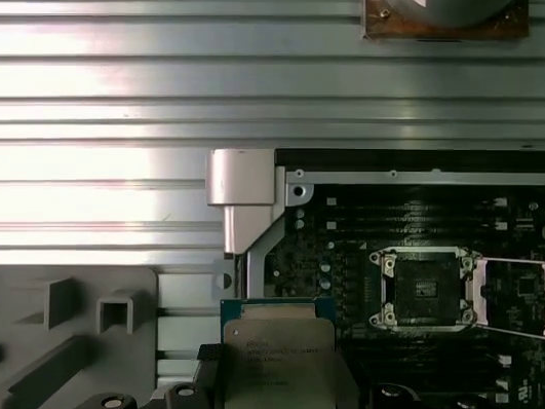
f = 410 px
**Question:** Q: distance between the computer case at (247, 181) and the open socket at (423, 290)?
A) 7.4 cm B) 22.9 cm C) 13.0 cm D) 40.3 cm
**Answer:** B)

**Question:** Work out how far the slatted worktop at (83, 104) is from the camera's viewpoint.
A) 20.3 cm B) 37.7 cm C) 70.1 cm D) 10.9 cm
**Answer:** B)

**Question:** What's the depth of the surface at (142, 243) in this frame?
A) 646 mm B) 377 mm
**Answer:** B)

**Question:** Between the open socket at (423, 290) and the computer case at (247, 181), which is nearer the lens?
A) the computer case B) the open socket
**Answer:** A)

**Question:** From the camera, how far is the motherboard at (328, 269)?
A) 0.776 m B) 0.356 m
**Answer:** B)

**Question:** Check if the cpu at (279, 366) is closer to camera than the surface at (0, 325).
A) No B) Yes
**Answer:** B)

